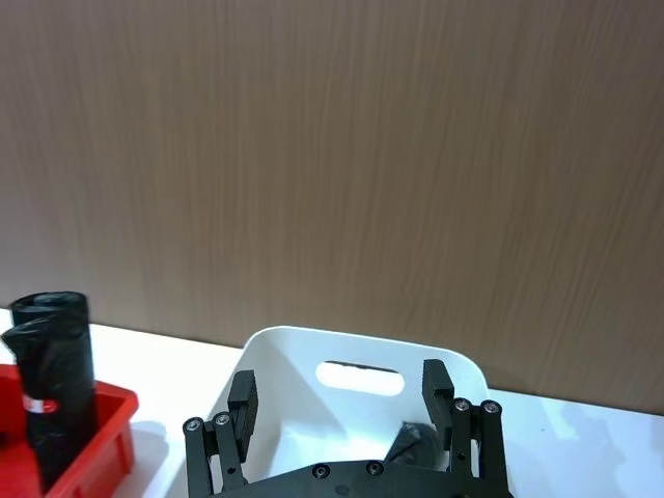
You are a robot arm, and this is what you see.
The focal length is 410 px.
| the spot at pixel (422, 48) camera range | 0.34m. |
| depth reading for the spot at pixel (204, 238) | 0.46m. |
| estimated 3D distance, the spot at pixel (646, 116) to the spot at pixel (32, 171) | 0.61m. |
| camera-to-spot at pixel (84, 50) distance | 0.39m. |
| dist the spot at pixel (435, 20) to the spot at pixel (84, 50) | 0.33m. |
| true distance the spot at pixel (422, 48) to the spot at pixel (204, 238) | 0.29m. |
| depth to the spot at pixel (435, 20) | 0.33m. |
